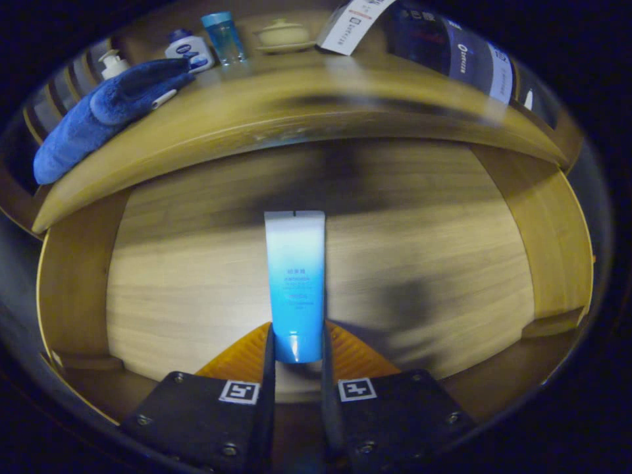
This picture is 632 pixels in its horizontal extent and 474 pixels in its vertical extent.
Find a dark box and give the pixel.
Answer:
(452, 52)

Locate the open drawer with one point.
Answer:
(183, 289)

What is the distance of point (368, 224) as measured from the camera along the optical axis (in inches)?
7.02

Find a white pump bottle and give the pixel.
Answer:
[112, 64]

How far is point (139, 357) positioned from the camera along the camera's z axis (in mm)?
122

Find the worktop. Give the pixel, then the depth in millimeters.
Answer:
[294, 109], 77 millimeters

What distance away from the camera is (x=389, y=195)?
0.193 m

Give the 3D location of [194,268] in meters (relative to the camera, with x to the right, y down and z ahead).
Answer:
(-0.107, 0.031, 0.167)

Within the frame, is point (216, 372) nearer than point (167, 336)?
Yes

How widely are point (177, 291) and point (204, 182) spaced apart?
14.0 cm

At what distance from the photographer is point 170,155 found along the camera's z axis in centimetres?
7.5

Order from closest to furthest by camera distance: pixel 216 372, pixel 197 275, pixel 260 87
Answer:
1. pixel 216 372
2. pixel 260 87
3. pixel 197 275

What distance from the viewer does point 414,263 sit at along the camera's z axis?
161 mm

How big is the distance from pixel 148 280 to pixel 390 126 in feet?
0.780

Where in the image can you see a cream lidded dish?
[284,34]

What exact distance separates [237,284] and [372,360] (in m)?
0.120

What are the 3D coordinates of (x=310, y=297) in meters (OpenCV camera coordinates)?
(-0.003, 0.046, 0.138)

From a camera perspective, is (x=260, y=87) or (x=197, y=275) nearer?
(x=260, y=87)

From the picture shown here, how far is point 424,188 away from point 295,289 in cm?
16.9

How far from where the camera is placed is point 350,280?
0.515ft

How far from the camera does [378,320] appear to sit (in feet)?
0.467

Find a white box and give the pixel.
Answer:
(351, 26)

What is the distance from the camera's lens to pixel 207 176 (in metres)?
0.220
